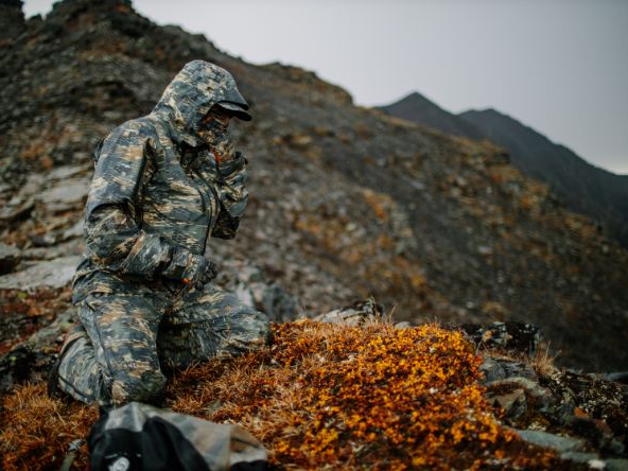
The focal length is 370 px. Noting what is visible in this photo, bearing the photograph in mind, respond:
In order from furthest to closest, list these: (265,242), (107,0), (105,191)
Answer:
(107,0) > (265,242) > (105,191)

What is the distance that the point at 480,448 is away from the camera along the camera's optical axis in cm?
226

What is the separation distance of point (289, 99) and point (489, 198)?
10870 mm

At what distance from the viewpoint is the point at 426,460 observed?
2.19 meters

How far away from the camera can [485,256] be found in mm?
14102

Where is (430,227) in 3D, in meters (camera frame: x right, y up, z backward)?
(4.42, 0.30, -14.29)

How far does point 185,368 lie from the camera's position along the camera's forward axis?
3680 mm

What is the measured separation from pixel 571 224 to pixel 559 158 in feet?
47.4

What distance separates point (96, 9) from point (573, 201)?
91.9 ft

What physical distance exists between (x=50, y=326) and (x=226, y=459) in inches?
154

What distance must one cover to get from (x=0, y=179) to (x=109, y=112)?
3.65 metres

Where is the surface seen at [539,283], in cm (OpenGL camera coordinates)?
(818, -175, -1369)

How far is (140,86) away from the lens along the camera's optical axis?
41.6ft

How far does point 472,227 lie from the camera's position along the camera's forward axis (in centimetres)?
1534

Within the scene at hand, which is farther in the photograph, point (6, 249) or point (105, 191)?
point (6, 249)

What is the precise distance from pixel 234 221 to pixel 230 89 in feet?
4.85

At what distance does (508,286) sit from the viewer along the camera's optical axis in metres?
13.0

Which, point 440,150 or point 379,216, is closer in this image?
point 379,216

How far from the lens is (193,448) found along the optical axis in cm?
205

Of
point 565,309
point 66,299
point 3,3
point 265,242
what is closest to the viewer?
point 66,299

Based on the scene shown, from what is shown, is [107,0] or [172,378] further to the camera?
[107,0]

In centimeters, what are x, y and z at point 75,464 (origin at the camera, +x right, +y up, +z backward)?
(-161, -155, -247)

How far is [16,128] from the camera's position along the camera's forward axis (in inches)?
402
